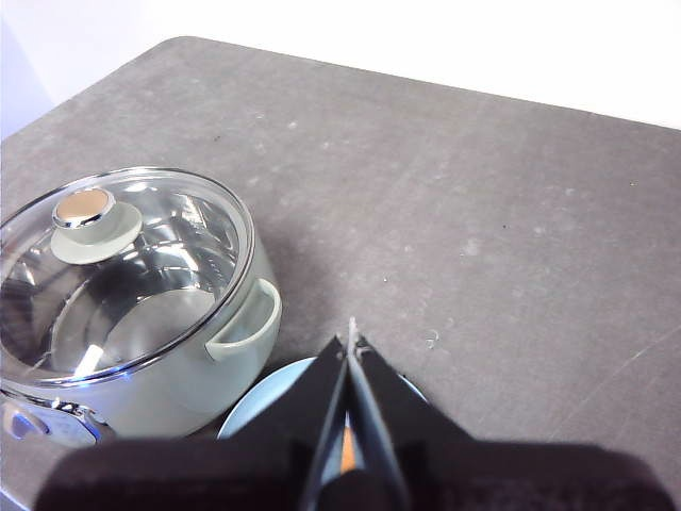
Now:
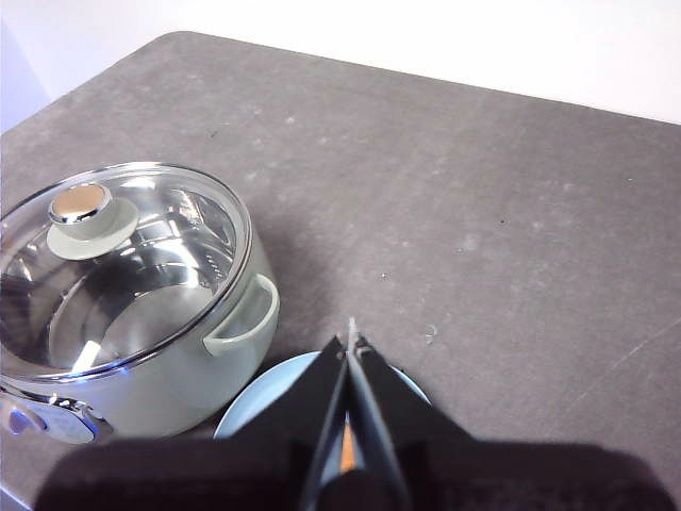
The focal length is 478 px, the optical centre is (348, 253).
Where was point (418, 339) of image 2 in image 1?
[420, 343]
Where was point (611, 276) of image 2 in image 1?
[613, 281]
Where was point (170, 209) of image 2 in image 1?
[173, 213]
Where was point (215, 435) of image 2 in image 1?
[217, 438]
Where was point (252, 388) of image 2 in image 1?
[254, 392]
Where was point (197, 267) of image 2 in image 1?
[199, 272]
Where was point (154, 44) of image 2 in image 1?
[158, 49]
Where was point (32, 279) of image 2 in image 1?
[35, 283]
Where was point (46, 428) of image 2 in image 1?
[48, 432]
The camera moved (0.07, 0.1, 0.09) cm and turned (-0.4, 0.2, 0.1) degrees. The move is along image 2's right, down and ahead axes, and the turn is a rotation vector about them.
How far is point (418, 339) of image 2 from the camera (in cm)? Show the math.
Match in image 1: (420, 343)
Lens distortion: small
Without the rotation = (420, 343) rotated by (0.4, -0.2, -0.1) degrees = (418, 339)
Parallax in x = 418 - 418 = 0 px, too small to triangulate
Estimated depth ≈ 48.3 cm
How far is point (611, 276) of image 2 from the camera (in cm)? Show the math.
Match in image 1: (613, 281)
Lens distortion: small
Without the rotation = (613, 281) rotated by (0.4, -0.2, -0.1) degrees = (611, 277)
Parallax in y = 277 - 276 = 1 px, too small to triangulate
Estimated depth ≈ 51.4 cm
